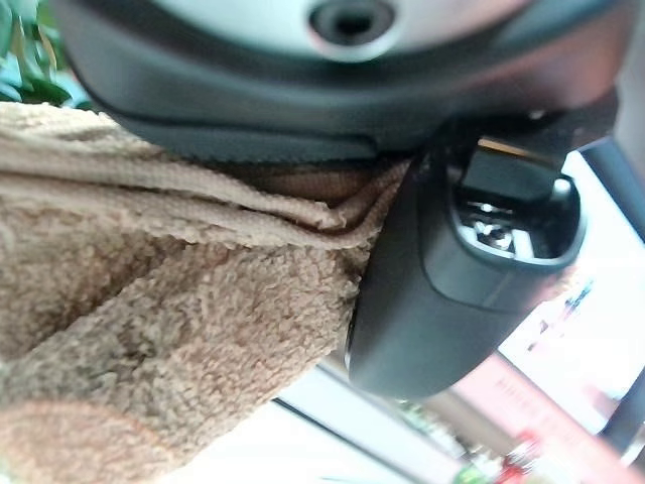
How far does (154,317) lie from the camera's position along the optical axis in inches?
3.33

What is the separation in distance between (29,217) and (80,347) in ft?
0.115

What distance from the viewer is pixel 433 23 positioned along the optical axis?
39 millimetres

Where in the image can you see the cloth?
(152, 304)

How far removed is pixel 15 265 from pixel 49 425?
0.136ft

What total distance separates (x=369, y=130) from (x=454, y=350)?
5.1cm

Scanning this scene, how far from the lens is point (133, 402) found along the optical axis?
84mm

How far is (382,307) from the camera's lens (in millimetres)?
75

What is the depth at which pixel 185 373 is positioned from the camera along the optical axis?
0.087 meters

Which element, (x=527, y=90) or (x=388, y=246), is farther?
(x=388, y=246)

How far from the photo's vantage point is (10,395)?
7.4 cm

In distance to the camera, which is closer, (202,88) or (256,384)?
(202,88)

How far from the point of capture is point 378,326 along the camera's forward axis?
77 millimetres

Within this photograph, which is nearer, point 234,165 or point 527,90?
point 527,90

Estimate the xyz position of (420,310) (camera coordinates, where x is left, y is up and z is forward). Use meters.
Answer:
(-0.018, -0.012, 0.066)

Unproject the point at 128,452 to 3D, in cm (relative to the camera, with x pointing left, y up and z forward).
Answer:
(5.8, -5.4, 8.4)

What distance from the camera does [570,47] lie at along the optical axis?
4.5cm

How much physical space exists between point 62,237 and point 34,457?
57mm
